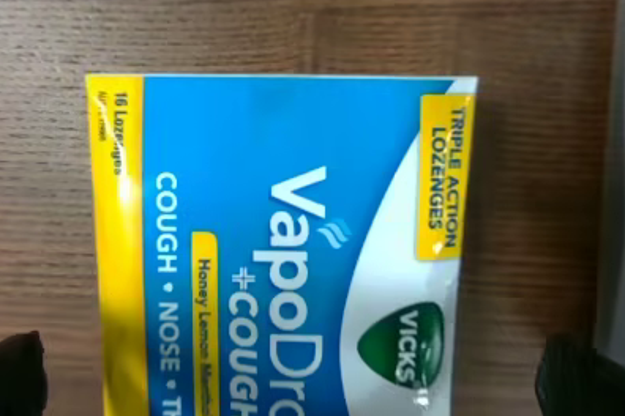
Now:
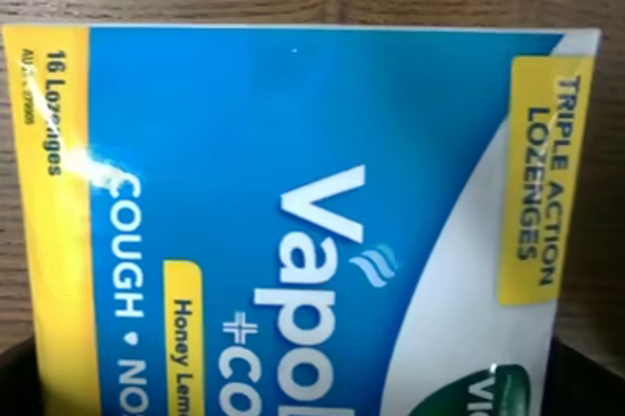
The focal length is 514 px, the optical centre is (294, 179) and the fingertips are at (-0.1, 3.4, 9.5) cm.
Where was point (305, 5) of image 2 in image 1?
[288, 56]
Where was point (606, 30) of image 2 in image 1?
[502, 74]
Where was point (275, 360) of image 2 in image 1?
[267, 301]
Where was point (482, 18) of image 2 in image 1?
[415, 65]
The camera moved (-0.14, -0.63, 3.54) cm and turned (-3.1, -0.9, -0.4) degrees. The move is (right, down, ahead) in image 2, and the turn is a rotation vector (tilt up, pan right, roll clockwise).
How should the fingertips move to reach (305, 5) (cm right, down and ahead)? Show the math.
Match in image 1: (288, 56)
Lens distortion: small
With the camera's turn undone = (288, 56) rotated by (3.1, 0.9, 0.4) degrees = (297, 26)
Disparity in y = 26 − 5 = 21 px
Pixels from centre = 26 − 179 = -153 px
Depth = (focal length × move down − pixels from centre × move ahead) / disparity = (514 × (-0.63) − (-153) × 3.54) / 21 = (-323.82 − (-541.62)) / 21 = 217.8 / 21 = 10.4 cm
Right of the camera = (x − centre x) × depth / focal length = (305 − 294) × 10.4 / 514 = 0.2 cm
Down from the camera = (y − centre y) × depth / focal length = (5 − 179) × 10.4 / 514 = -3.5 cm
From the fingertips = (right, down, depth) − fingertips = (0.2, -3.5, 10.4) − (-0.1, 3.4, 9.5) = (0.3, -6.9, 0.9) cm
If I closed now, would that point be between the fingertips? no
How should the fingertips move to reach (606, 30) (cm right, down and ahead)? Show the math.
Match in image 1: (502, 74)
Lens distortion: small
With the camera's turn undone = (502, 74) rotated by (3.1, 0.9, 0.4) degrees = (515, 45)
Disparity in x = 515 − 606 = -91 px
Pixels from centre = 515 − 294 = 221 px
Depth = (focal length × move right − pixels from centre × move ahead) / disparity = (514 × (-0.14) − 221 × 3.54) / (-91) = (-71.96 − 782.34) / (-91) = -854.3 / (-91) = 9.4 cm
Right of the camera = (x − centre x) × depth / focal length = (606 − 294) × 9.4 / 514 = 5.7 cm
Down from the camera = (y − centre y) × depth / focal length = (30 − 179) × 9.4 / 514 = -2.7 cm
From the fingertips = (right, down, depth) − fingertips = (5.7, -2.7, 9.4) − (-0.1, 3.4, 9.5) = (5.8, -6.1, -0.1) cm
If I closed now, would that point be between the fingertips? no
